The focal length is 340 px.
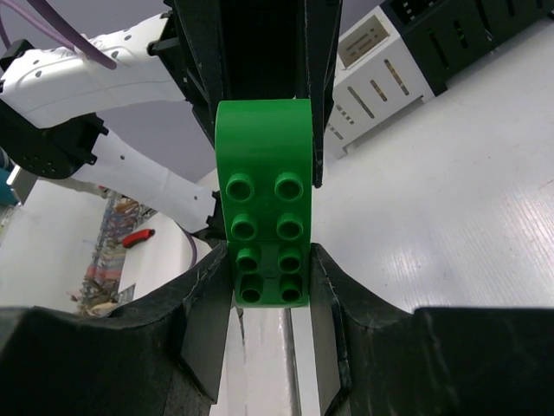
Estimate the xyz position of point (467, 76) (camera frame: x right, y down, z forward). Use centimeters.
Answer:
(28.0, -19.6, 51.1)

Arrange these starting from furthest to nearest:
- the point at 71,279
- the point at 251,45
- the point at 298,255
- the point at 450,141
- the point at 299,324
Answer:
the point at 71,279, the point at 299,324, the point at 450,141, the point at 251,45, the point at 298,255

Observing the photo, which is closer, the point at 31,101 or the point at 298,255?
the point at 298,255

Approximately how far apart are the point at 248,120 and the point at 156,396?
3.24 inches

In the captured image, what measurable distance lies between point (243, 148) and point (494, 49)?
0.550 meters

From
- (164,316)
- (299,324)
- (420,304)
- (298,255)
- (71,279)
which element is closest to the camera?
(164,316)

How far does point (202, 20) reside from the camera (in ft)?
0.466

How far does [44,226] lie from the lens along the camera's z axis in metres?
2.252

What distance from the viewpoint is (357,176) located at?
0.573 m

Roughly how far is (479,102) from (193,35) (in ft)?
1.538

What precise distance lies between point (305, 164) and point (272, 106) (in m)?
0.023

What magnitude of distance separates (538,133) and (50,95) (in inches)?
21.35

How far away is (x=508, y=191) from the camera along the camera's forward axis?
0.403 m

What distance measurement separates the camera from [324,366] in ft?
0.275

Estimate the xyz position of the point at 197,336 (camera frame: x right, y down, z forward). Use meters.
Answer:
(-0.021, 0.032, 0.082)

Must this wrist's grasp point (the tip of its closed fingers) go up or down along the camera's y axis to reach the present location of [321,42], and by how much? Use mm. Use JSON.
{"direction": "up", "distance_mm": 89}

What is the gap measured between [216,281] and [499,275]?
1.229ft

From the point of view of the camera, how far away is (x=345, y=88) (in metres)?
0.509

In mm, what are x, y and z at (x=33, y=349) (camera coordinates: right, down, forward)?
(-26, 15, 34)

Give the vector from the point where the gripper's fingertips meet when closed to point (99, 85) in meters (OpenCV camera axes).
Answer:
(-0.165, -0.130, 0.163)

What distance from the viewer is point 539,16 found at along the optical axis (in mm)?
450

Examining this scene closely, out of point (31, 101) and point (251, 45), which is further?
point (31, 101)

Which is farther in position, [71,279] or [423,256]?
[71,279]

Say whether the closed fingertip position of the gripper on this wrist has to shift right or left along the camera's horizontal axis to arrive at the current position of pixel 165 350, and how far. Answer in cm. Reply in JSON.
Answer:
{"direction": "left", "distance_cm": 1.7}

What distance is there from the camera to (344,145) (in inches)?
23.42

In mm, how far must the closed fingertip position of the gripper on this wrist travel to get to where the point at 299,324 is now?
406

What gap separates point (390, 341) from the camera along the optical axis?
1.64 inches
